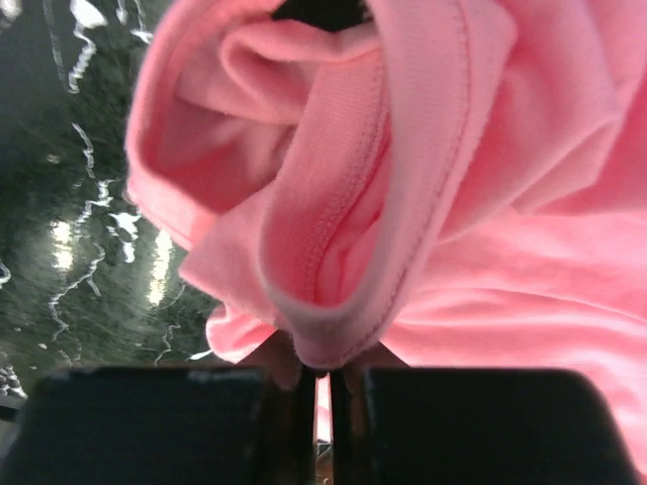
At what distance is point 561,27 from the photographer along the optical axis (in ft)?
0.29

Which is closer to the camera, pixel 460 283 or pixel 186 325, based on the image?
pixel 460 283

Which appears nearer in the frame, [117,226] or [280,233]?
[280,233]

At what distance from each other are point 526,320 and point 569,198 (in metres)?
0.05

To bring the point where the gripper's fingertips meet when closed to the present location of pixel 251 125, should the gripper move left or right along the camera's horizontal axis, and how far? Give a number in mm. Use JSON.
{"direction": "left", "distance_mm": 19}

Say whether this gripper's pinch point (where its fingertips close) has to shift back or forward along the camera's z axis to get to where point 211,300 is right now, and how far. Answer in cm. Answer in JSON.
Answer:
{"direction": "forward", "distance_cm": 2.4}

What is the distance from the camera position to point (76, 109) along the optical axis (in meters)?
0.12

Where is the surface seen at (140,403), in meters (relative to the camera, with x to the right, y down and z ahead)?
(-0.015, 0.013, 0.032)

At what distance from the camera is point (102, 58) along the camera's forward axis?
0.11 metres

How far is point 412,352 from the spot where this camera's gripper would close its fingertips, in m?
0.04

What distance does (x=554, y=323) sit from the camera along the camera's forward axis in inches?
5.69

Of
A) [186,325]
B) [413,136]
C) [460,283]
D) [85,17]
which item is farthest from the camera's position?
[186,325]

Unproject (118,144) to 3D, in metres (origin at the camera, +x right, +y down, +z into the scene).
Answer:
(-0.068, -0.033, 0.128)

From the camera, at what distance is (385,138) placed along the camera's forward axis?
92mm

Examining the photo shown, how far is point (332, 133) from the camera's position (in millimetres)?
93

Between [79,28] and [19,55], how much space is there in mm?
22

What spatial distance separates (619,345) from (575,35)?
0.12 meters

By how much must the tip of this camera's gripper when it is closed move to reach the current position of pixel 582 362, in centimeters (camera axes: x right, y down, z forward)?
(10.1, 2.5, 0.3)

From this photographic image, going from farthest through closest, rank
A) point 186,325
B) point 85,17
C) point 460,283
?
point 186,325
point 460,283
point 85,17

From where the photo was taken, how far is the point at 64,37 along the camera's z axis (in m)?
0.11

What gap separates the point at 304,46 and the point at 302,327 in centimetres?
6.5

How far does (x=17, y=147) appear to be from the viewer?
132 millimetres

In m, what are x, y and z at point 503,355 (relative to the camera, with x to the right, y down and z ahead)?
(0.068, 0.042, 0.153)

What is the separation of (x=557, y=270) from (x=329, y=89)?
96mm

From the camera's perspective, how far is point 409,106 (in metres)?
0.08

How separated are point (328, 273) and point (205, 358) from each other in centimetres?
13.4
